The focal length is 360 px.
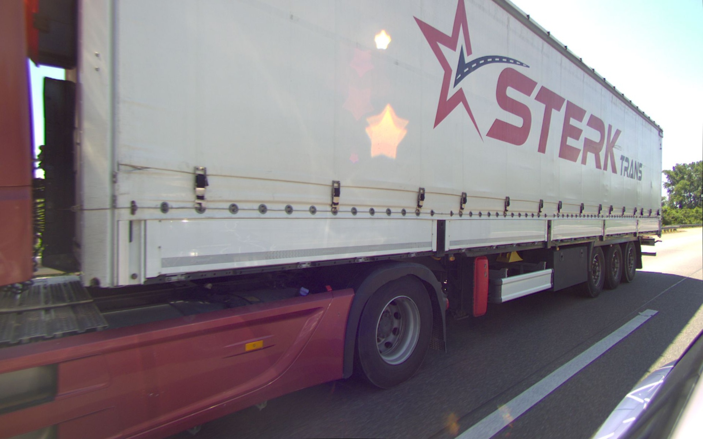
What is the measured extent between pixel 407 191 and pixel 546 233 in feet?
9.95

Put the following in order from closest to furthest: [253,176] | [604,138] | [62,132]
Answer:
[62,132], [253,176], [604,138]

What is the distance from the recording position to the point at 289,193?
97.0 inches

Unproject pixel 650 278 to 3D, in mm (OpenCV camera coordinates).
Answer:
(7497, 1490, 8967)

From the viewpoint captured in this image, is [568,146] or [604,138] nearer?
[568,146]

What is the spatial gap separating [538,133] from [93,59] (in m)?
5.02

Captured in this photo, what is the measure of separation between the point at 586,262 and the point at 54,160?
24.4 ft

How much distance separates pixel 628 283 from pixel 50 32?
10.3m

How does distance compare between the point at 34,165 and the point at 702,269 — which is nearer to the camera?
the point at 34,165

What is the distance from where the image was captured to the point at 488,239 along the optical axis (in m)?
4.13

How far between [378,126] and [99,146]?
75.9 inches

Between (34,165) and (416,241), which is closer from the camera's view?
(34,165)

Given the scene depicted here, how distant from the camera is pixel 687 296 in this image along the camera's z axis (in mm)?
6858

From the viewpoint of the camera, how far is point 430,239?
3364 millimetres

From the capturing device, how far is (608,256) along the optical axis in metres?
7.24

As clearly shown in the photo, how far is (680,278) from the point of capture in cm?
901

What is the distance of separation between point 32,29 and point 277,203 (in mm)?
1418

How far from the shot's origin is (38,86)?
162 cm

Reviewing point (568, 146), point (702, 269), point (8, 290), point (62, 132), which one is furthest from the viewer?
point (702, 269)

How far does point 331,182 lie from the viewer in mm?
2677

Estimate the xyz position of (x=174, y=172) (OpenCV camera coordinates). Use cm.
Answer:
(-96, -23, 202)

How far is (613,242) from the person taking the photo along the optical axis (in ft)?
24.5

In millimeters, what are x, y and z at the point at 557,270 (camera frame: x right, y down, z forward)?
(3240, 810, 5581)
